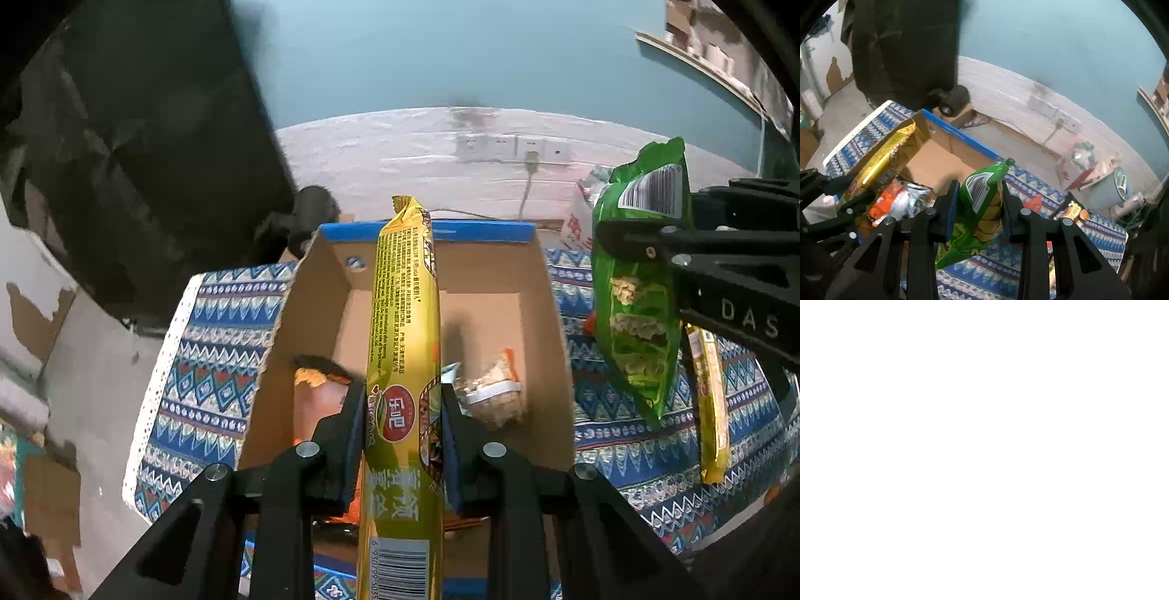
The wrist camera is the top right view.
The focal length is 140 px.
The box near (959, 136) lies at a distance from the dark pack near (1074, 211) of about 348 millimetres.
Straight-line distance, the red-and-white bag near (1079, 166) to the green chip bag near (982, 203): 704 millimetres.
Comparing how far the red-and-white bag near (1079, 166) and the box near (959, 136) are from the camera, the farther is the red-and-white bag.
